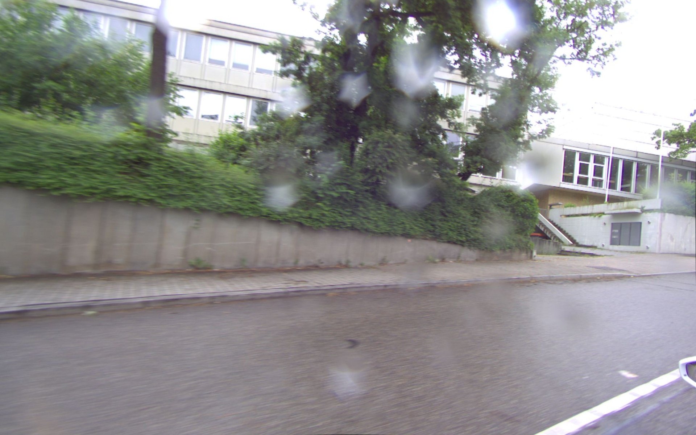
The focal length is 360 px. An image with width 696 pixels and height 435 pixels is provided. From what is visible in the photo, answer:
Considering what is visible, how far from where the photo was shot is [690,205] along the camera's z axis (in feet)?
74.7

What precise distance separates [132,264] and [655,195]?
1110 inches

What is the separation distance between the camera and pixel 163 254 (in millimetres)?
7211

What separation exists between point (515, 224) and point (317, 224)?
9235 mm

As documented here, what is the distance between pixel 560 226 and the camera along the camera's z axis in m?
29.9

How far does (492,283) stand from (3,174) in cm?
965

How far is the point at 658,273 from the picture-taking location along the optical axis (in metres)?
11.6

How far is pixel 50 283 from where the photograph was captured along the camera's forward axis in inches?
228

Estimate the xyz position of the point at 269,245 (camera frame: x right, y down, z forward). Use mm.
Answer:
(-1908, 574, 8366)

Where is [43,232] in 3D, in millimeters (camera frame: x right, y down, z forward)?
(-5360, 206, 6226)

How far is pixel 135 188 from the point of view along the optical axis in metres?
6.96

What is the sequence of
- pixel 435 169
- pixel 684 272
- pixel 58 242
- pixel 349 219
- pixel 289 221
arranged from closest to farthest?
pixel 58 242
pixel 289 221
pixel 349 219
pixel 435 169
pixel 684 272

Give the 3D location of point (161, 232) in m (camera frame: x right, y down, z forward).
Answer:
(-3.83, 0.23, 7.21)

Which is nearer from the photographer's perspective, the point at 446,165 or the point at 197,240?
the point at 197,240

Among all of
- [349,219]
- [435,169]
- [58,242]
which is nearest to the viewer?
[58,242]

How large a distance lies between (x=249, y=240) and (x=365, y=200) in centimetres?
364

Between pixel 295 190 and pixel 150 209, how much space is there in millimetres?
3156

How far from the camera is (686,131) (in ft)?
97.7

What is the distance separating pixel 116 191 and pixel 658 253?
23845 mm

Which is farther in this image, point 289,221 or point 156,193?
point 289,221

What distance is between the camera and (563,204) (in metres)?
29.7

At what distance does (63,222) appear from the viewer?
6.38m

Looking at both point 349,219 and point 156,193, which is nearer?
point 156,193
